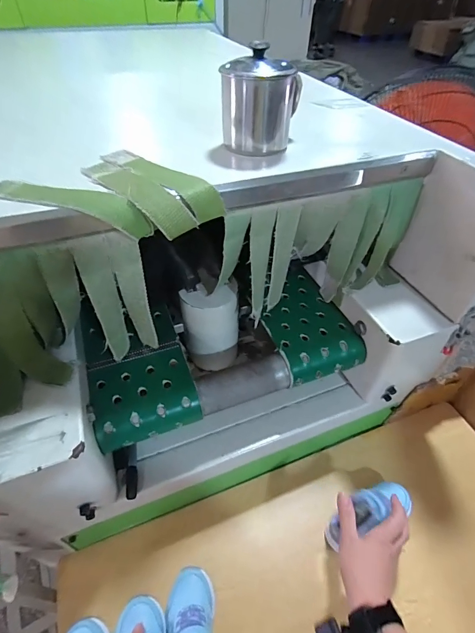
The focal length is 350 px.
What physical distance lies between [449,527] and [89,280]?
0.70m

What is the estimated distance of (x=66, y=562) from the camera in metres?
0.55

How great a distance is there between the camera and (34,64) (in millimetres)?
1333

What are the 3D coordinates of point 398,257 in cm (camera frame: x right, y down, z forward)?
(27.3, -9.9, 59.0)

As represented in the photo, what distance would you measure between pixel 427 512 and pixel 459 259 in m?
0.45

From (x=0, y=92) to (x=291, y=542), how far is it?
5.587 ft

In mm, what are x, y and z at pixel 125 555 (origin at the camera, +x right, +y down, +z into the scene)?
(-183, 391, 568)

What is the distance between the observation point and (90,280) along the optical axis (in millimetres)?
410

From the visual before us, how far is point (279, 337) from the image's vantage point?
565mm

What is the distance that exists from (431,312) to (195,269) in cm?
38.5

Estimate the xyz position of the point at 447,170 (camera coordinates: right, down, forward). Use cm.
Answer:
(28.1, -19.6, 46.6)

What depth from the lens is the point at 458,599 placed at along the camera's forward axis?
0.55 metres

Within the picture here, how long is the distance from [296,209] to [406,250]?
23.1 centimetres

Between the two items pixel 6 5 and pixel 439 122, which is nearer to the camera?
pixel 439 122

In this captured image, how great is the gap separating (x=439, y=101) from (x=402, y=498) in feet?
2.62

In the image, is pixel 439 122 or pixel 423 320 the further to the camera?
pixel 439 122

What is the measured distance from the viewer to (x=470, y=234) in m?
0.46

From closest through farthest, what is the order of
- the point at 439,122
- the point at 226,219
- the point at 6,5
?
the point at 226,219
the point at 439,122
the point at 6,5

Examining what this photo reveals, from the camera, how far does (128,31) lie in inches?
56.45

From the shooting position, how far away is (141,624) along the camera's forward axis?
46.8 cm

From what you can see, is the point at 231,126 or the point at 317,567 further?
the point at 317,567

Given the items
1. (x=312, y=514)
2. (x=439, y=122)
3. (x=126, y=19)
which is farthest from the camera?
(x=126, y=19)

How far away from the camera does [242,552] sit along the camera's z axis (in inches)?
22.22
